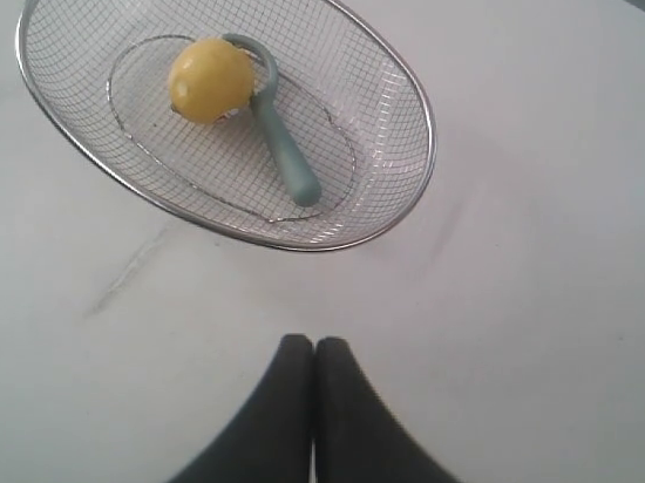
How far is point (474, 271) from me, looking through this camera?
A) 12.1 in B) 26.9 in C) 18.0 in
C) 18.0 in
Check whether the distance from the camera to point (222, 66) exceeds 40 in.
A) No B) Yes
A) No
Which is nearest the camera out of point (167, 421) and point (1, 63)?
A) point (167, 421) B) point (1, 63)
A) point (167, 421)
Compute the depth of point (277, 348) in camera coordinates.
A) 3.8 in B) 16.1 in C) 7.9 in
B) 16.1 in
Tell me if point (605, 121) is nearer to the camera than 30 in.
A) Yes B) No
A) Yes
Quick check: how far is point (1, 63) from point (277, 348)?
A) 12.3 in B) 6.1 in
A) 12.3 in
